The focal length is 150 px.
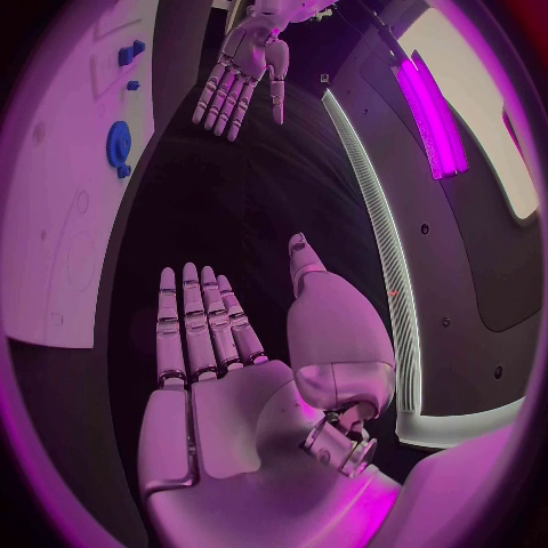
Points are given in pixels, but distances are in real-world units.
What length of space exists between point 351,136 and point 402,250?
166.5 cm

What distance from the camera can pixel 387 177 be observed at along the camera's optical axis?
4.490ft

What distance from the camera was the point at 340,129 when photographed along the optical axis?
2.046 metres

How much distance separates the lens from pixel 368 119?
151.5 cm

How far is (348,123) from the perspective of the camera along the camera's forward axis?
187.9cm

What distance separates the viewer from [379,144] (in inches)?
55.67

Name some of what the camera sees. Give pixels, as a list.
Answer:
- board [63,206]

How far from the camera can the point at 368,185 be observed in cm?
164.9

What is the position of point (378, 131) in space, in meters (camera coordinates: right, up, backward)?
(1.439, 1.502, -1.398)

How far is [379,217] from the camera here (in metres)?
1.499

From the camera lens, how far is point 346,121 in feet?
6.265

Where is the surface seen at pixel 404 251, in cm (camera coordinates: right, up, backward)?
(137.7, 17.7, -120.6)
